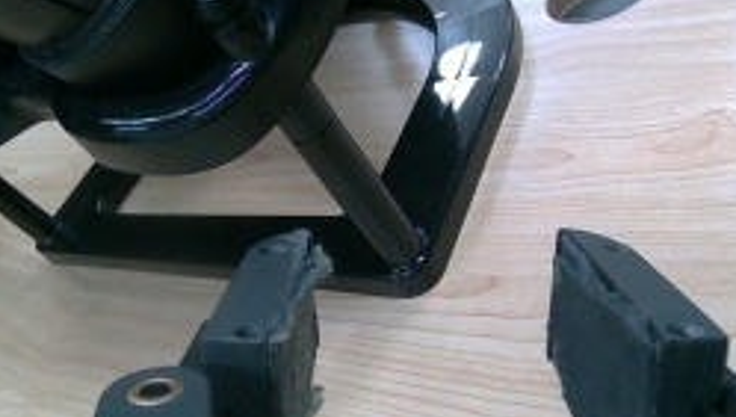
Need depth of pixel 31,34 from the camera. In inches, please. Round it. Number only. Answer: 7
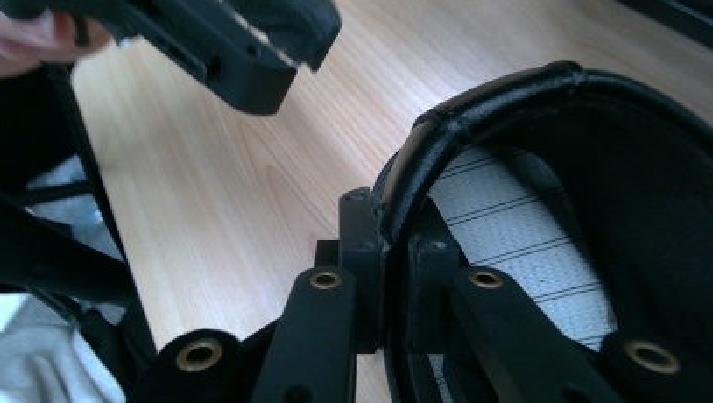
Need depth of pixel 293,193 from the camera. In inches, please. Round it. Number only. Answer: 9
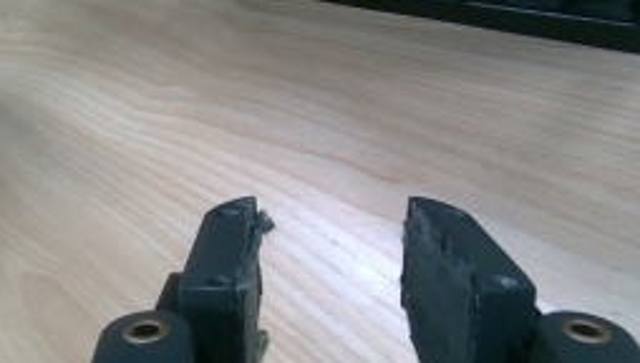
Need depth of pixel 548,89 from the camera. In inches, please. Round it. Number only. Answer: 9
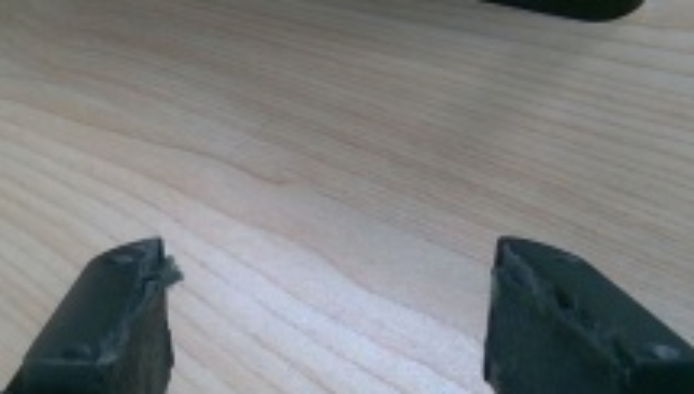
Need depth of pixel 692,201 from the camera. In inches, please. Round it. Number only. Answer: 7
